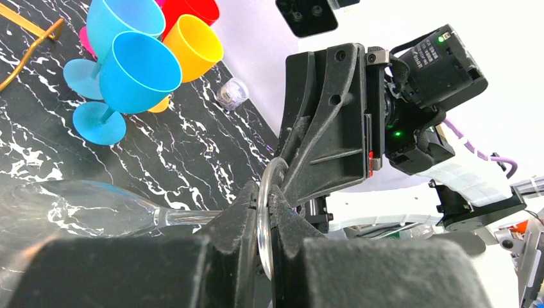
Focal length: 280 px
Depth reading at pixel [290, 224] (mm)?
89
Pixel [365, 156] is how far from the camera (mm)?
206
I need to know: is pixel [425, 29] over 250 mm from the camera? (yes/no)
yes
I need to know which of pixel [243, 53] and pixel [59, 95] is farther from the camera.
pixel [243, 53]
